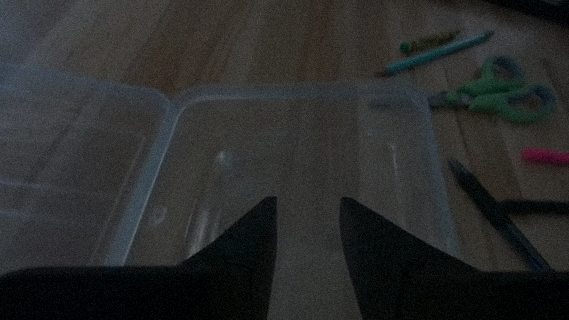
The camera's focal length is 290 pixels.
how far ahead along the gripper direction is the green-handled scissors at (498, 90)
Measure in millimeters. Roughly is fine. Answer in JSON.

{"estimate_mm": 174}

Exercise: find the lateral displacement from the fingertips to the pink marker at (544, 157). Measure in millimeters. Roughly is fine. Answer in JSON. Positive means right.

{"right_mm": 203}

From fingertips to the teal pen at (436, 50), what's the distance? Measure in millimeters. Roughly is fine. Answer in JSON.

{"estimate_mm": 252}

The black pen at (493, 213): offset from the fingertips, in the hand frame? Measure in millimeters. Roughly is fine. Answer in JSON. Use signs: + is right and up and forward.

{"right_mm": 130, "up_mm": -43, "forward_mm": 74}

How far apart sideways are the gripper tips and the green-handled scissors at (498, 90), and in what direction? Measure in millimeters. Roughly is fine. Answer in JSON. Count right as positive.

{"right_mm": 184}

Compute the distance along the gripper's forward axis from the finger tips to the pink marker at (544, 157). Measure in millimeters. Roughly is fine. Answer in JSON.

{"estimate_mm": 127}

